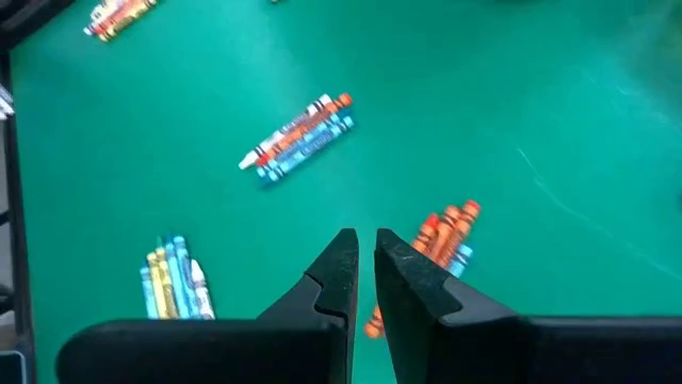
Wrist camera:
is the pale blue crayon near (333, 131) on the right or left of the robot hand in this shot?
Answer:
Left.
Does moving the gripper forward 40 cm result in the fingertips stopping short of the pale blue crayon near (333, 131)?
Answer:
No.
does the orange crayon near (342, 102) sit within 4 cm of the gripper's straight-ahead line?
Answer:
Yes.
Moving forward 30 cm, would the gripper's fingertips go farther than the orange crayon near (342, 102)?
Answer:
Yes.
